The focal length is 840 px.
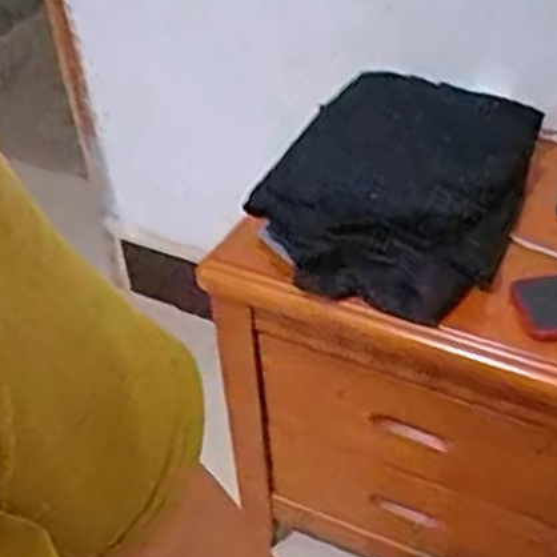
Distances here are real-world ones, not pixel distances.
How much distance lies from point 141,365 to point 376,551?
851mm

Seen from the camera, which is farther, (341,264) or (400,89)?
(400,89)

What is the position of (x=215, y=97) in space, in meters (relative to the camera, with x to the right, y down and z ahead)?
(-0.092, -0.263, 1.312)

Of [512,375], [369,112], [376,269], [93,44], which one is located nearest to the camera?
[512,375]

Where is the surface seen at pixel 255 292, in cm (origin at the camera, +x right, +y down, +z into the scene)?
(-2.2, 1.6, 84.0)

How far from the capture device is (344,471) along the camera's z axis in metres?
0.977

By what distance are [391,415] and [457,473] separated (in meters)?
0.098

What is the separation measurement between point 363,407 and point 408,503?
0.503ft

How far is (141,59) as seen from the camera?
131.8cm

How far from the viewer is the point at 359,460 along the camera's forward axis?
948 mm

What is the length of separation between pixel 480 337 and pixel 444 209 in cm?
13.3

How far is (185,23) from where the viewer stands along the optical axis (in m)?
1.267

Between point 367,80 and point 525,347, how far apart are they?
35.6cm

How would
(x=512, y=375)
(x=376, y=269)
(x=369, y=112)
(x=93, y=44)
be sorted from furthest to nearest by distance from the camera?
1. (x=93, y=44)
2. (x=369, y=112)
3. (x=376, y=269)
4. (x=512, y=375)

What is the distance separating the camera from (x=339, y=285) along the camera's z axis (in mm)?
816

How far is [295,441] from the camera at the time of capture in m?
0.989

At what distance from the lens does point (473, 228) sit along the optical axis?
784mm

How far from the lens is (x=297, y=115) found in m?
1.239

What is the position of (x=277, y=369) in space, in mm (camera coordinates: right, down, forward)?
(0, 101, 914)

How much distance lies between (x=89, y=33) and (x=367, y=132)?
23.46 inches

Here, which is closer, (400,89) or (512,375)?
(512,375)

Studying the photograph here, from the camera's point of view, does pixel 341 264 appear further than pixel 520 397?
Yes

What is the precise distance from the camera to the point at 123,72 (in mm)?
1334
